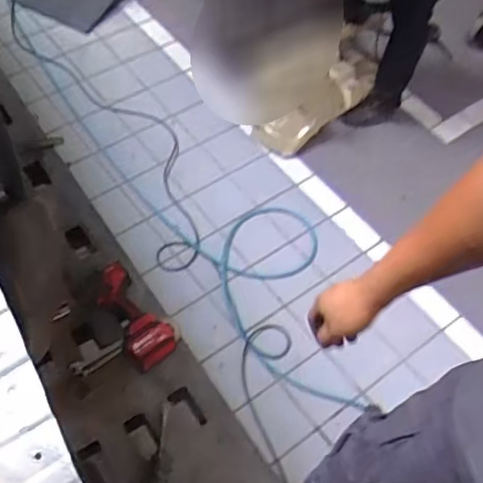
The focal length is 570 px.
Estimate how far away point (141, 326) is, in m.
1.43
